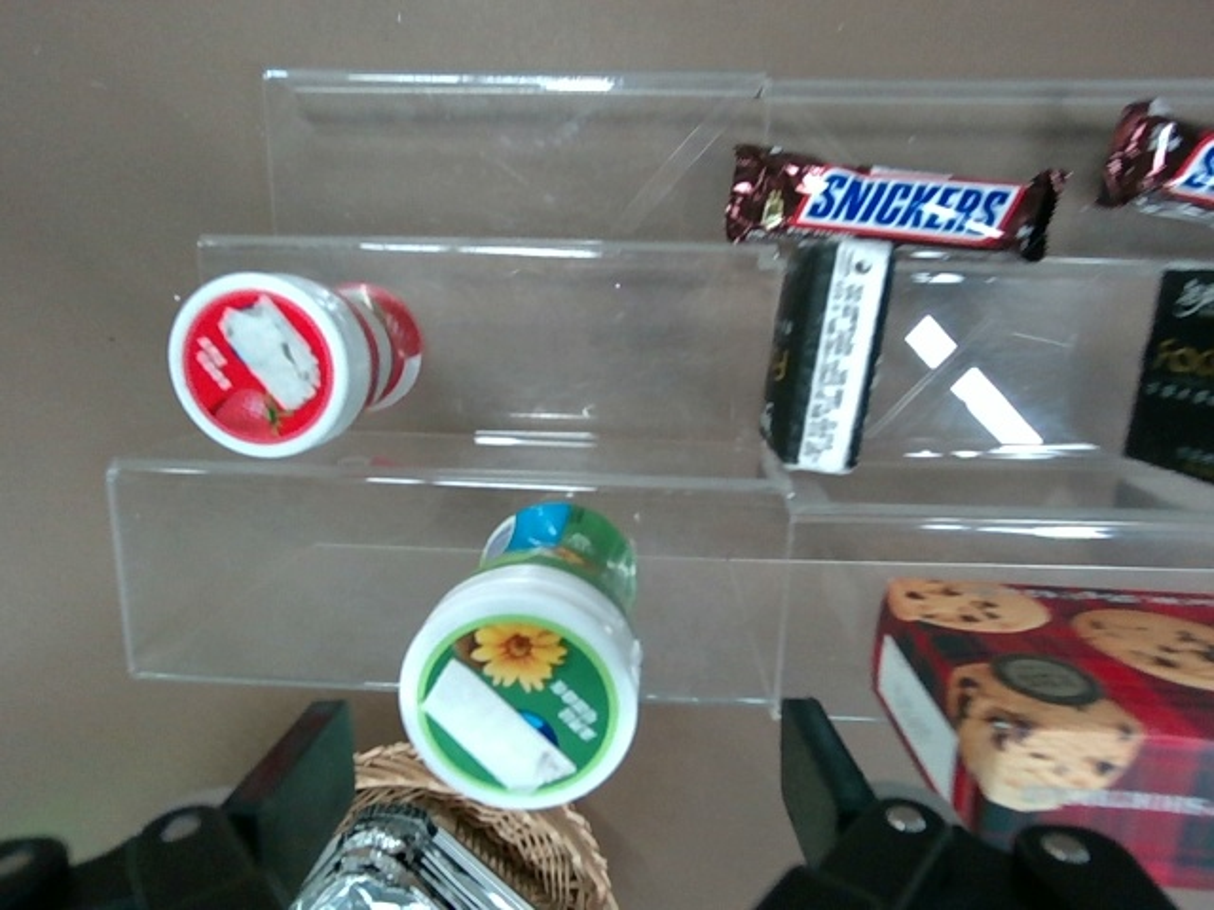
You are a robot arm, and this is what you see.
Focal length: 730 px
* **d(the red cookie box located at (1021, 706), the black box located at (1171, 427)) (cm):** 16
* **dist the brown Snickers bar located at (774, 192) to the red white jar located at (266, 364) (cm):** 22
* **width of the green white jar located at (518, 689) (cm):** 5
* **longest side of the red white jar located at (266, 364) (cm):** 9
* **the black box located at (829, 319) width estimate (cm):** 3
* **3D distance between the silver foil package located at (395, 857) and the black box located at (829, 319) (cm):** 31
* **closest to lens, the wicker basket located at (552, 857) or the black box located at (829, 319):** black box
